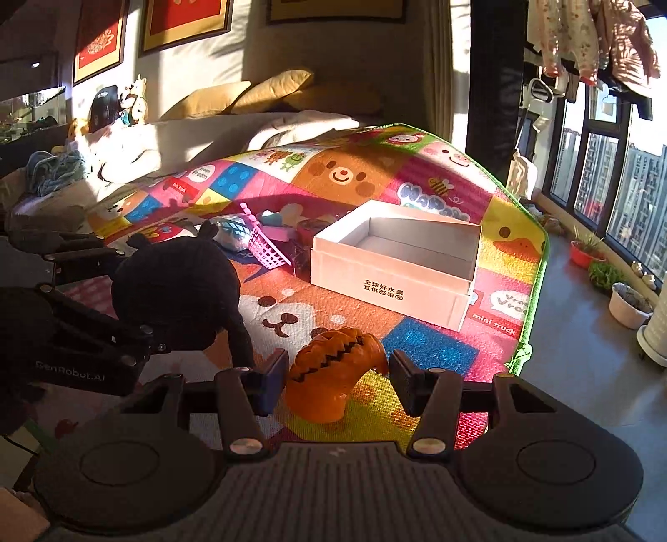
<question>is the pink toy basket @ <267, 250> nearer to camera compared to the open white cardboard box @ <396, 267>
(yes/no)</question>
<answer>No.</answer>
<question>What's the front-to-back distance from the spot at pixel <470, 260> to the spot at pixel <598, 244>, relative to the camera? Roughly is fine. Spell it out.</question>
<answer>One hundred thirty-five centimetres.</answer>
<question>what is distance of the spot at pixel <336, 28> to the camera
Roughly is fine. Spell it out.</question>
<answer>One hundred twelve centimetres.</answer>
